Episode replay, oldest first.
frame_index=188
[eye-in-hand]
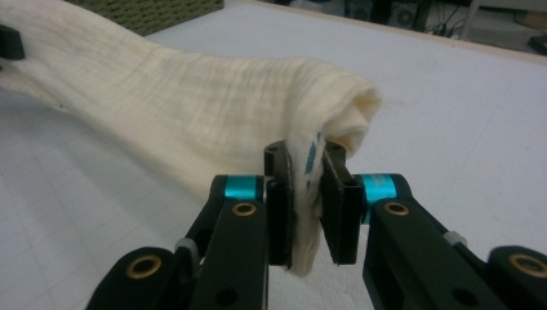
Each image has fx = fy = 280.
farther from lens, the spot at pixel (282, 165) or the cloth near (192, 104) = the cloth near (192, 104)
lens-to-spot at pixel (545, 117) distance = 9.0 in
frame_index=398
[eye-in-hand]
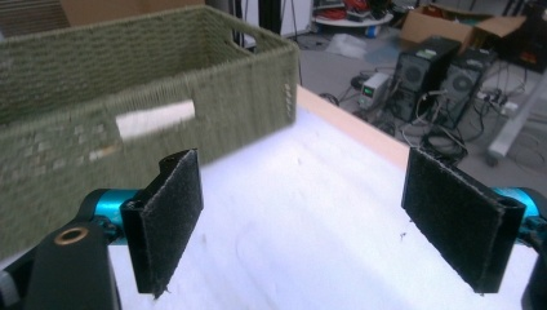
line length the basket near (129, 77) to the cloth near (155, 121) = 9.9 in
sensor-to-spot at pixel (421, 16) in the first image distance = 60.2 in
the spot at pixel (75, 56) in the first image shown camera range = 8.1 in
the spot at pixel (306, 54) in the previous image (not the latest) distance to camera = 13.6 in
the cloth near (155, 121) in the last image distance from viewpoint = 11.7 in
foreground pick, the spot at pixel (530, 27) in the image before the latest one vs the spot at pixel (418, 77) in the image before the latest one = the spot at pixel (418, 77) in the image before the latest one
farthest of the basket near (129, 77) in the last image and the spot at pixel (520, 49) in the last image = the spot at pixel (520, 49) in the last image
